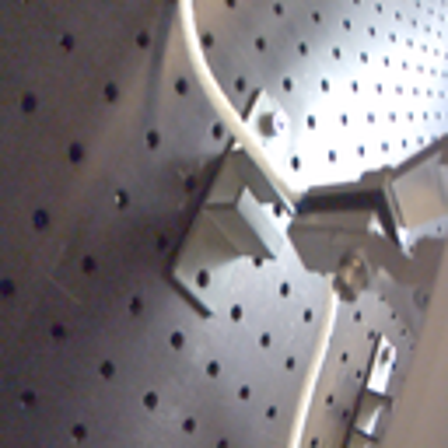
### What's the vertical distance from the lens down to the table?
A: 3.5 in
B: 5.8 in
B

